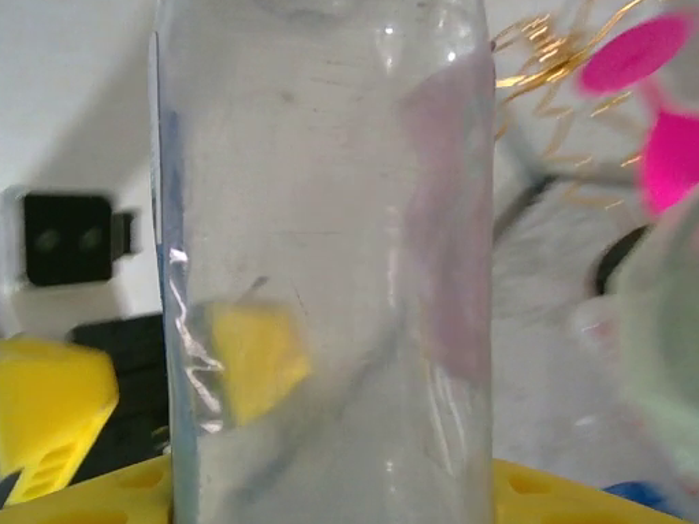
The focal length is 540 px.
From this vantage point, how far off is the spot at (248, 290), in cm? Reply in plain English.
Answer: Its depth is about 7.5cm.
Can you tell how far the spot at (107, 490) is from the camera, in cm? Reply in plain English.
Answer: 7.4cm or so.
Who's farther from the camera here, the spot at (147, 333) or the spot at (298, 230)? Reply in plain English.
Answer: I'd go with the spot at (147, 333).
What's the depth of the spot at (216, 122) in this frame, in cm? Reply in plain English.
Answer: Estimated at 7.9cm.
